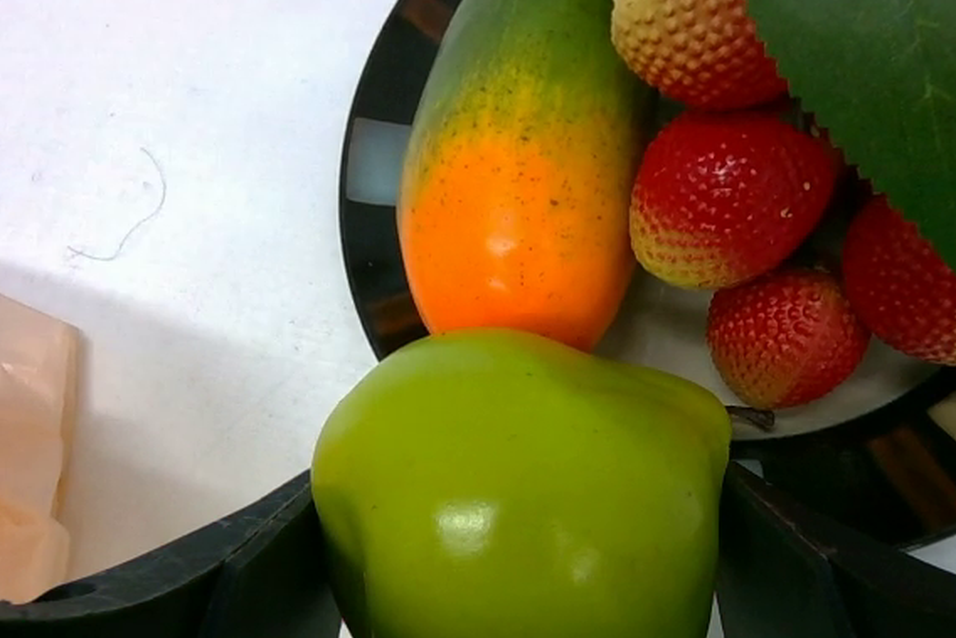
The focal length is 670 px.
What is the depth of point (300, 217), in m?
0.226
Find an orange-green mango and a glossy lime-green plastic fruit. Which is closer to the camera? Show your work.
Orange-green mango: pixel (512, 196), depth ≈ 13.5 cm
Glossy lime-green plastic fruit: pixel (520, 549), depth ≈ 9.2 cm
Comparison: 9.2 < 13.5
Answer: glossy lime-green plastic fruit
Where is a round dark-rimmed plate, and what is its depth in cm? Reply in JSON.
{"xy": [372, 229], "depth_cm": 18.9}
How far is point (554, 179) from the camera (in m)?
0.135
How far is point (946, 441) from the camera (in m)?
0.150
